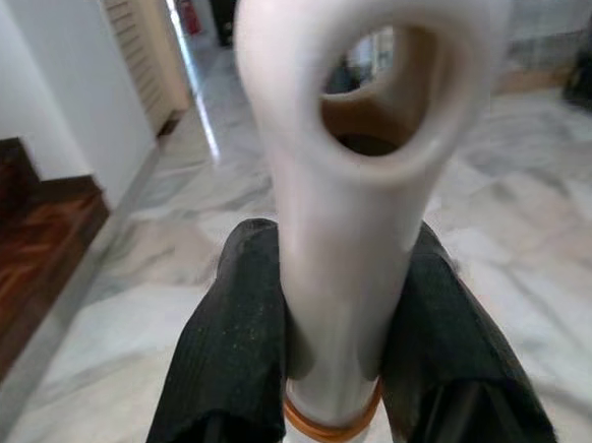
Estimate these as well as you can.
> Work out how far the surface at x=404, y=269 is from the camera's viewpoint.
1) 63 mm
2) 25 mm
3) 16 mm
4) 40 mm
1)
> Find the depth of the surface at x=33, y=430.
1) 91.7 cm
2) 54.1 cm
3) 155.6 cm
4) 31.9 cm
1)
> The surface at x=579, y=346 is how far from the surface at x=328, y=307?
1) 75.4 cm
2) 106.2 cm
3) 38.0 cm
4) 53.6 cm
2)
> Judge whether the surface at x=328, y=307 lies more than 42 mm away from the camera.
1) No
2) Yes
2)
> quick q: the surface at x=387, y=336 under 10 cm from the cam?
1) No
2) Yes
2)
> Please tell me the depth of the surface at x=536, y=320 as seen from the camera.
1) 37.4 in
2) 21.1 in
1)
